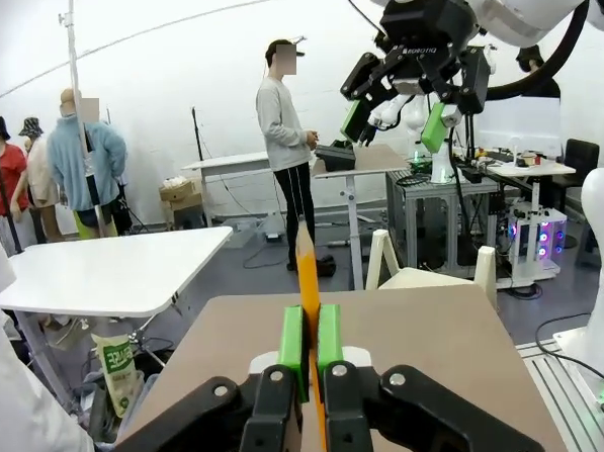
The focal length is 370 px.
The surface at (582,89) sits deeper in the scene than the surface at (542,167), by 0.72 m.
The surface at (325,97) and the surface at (571,352) sit about 3.49 m from each other.
Out of the surface at (571,352) and the surface at (325,97), the one further from the camera is the surface at (325,97).
The depth of the surface at (264,247) is 3.60 m.
The camera is separated from the surface at (279,6) by 3.40 m.
The distance of the surface at (582,89) from the surface at (559,137) is about 1.70 m.
The camera is separated from the surface at (559,137) by 1.81 m.
Between the surface at (279,6) and the surface at (264,247), the distance is 2.54 m.
